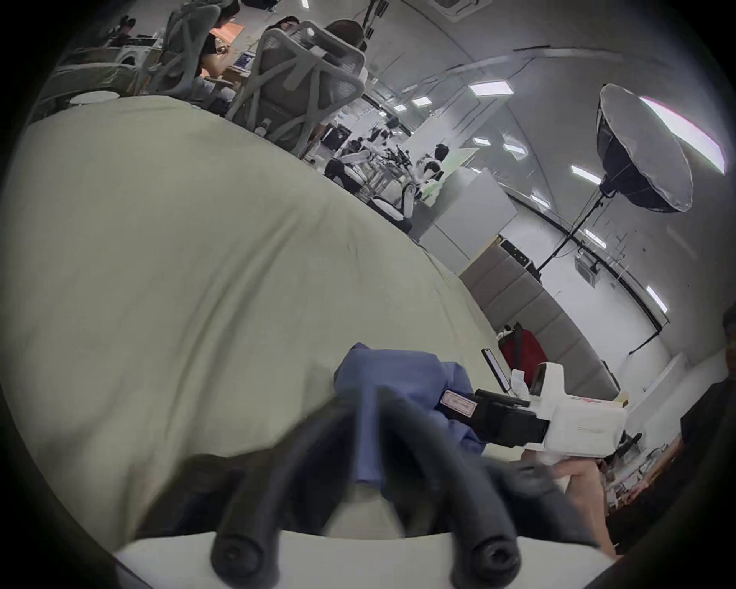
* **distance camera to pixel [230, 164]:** 35.0cm
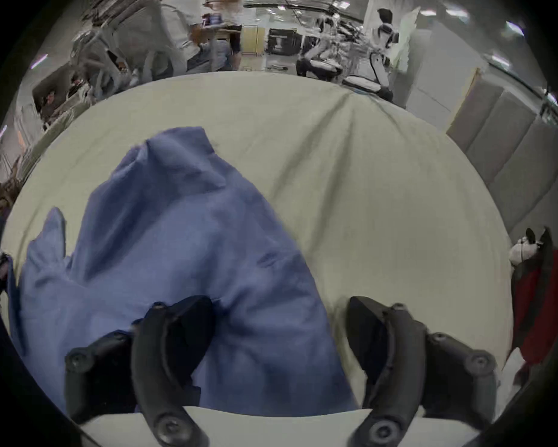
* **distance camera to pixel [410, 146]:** 21.1cm
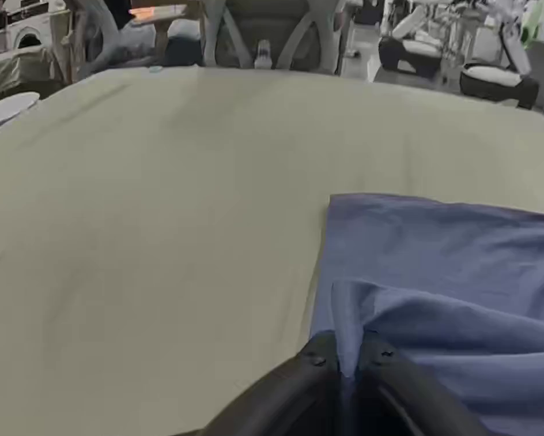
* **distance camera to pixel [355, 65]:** 318.9cm
